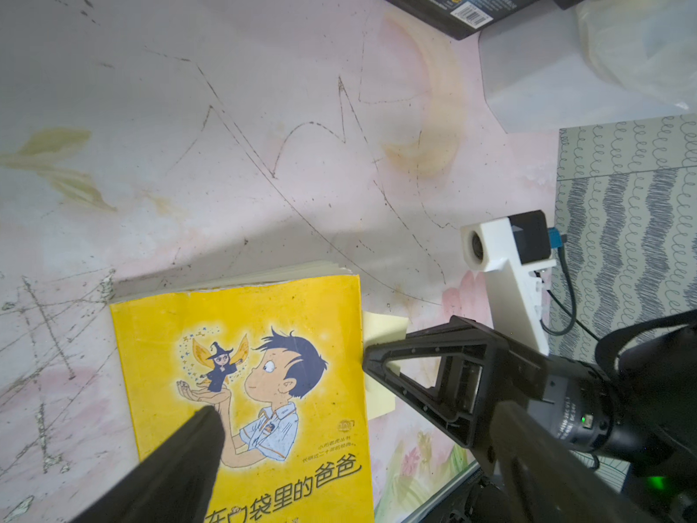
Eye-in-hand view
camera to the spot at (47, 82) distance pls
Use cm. 15.2 cm.
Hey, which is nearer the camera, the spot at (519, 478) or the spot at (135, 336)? The spot at (519, 478).
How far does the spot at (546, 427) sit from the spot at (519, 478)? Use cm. 10.0 cm.
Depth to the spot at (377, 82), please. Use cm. 26.2 cm.
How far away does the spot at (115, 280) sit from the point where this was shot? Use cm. 17.4 cm.
